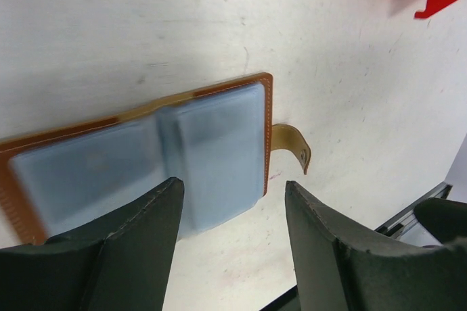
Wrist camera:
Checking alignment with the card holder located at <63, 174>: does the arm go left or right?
left

